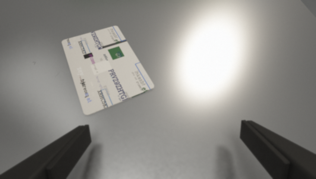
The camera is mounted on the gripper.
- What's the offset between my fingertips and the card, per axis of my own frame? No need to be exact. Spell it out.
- left by two inches, up by one inch and forward by two inches
